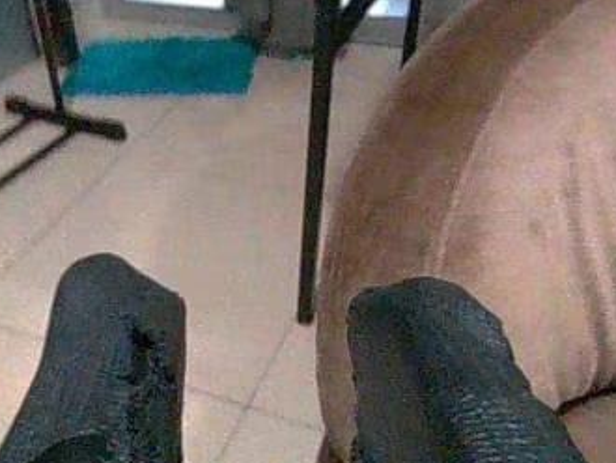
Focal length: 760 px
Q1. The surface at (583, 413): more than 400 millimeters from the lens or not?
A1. Yes.

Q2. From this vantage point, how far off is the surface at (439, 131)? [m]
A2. About 0.535 meters.

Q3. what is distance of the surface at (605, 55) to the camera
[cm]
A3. About 57.3 centimeters.

